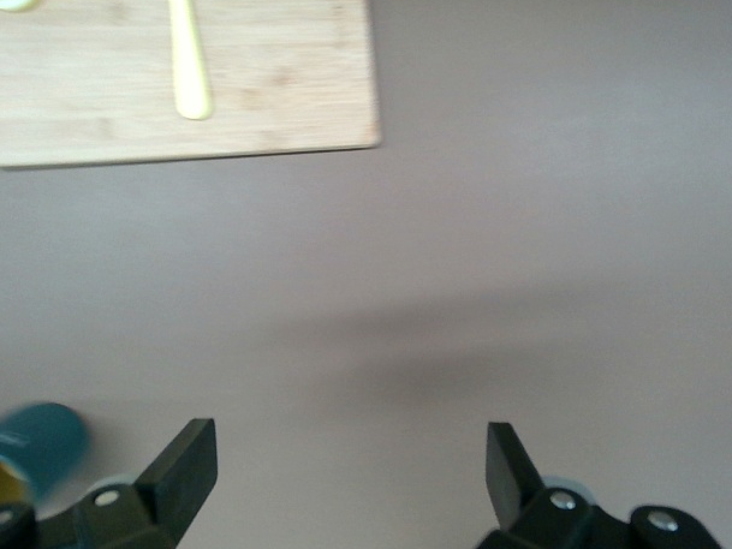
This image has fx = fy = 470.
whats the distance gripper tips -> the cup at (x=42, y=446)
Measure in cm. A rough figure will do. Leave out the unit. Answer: 34
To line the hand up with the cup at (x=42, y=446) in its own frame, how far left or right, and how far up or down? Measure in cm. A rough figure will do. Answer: left 26 and down 11
